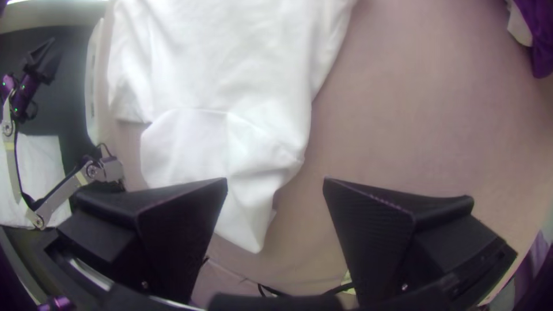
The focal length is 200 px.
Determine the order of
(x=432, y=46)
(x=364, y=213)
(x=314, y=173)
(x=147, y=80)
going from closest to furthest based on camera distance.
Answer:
1. (x=364, y=213)
2. (x=432, y=46)
3. (x=314, y=173)
4. (x=147, y=80)

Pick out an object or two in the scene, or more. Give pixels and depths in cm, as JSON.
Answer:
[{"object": "sleeve", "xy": [247, 201], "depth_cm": 17.1}]

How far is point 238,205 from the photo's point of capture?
0.179 m

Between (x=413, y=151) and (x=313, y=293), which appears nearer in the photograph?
(x=413, y=151)

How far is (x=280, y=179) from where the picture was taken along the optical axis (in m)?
0.168

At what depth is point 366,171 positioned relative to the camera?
0.508 feet

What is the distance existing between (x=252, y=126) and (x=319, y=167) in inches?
2.85

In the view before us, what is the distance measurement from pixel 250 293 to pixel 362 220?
1.103 feet

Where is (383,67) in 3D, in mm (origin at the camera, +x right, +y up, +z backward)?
(84, 51, -135)

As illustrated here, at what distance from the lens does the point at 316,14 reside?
14.9 cm

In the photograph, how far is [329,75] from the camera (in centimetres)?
15.7

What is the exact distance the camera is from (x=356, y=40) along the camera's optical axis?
14.1 centimetres

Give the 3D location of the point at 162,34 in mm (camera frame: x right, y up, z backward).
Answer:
(-185, 158, -252)

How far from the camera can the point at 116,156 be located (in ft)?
1.491

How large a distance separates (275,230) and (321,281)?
0.098 metres

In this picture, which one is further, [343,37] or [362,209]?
[343,37]

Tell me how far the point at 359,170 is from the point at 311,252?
11.5cm

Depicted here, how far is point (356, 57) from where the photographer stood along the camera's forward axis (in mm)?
144
